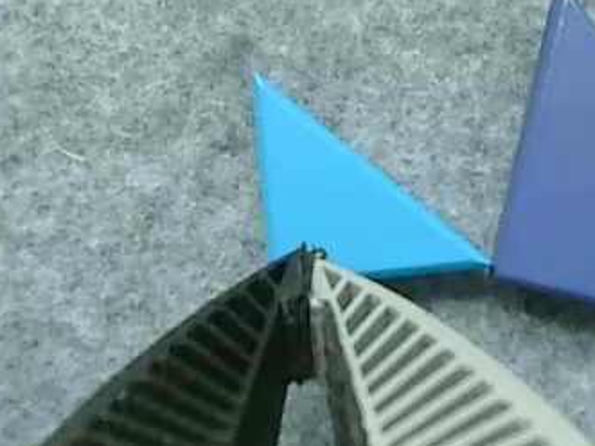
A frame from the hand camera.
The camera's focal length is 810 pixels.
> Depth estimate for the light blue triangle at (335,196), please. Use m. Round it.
Approximately 0.13 m
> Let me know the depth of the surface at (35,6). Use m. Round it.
Approximately 0.14 m
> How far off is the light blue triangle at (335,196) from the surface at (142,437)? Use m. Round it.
Approximately 0.05 m
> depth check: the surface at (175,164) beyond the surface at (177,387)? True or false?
True
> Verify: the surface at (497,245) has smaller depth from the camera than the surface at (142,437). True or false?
False
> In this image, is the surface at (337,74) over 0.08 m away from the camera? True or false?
True
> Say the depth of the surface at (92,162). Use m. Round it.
Approximately 0.14 m
